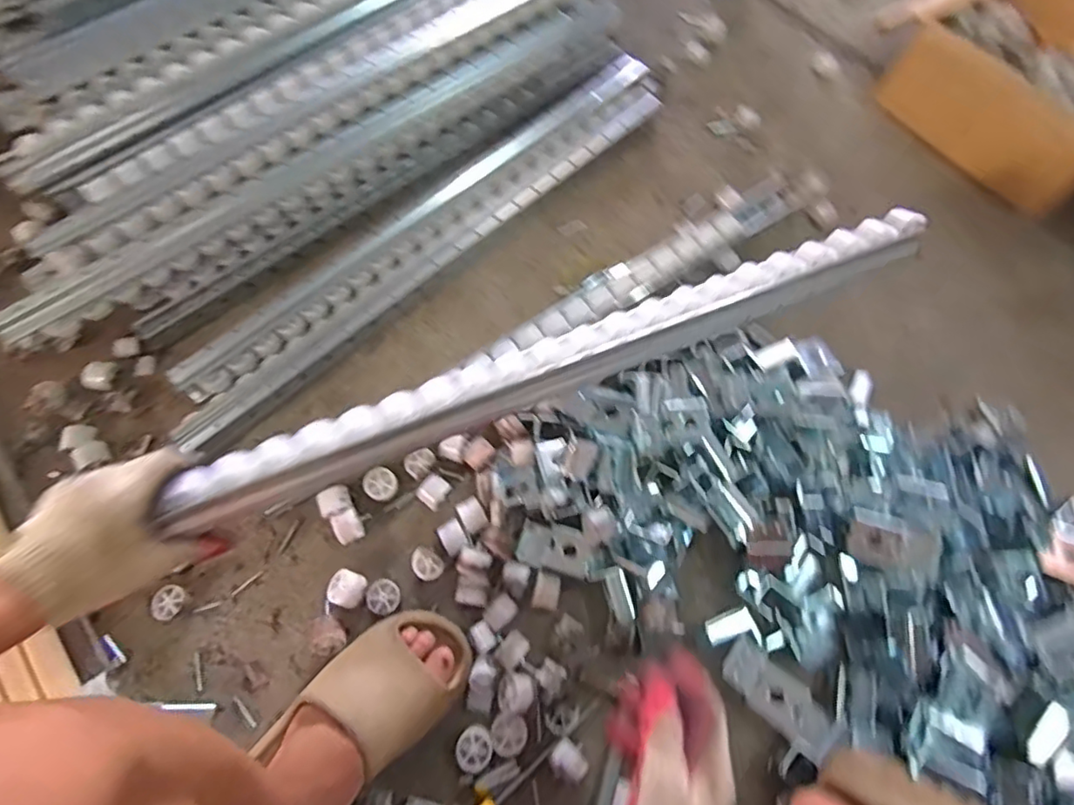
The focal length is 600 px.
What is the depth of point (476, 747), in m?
0.582
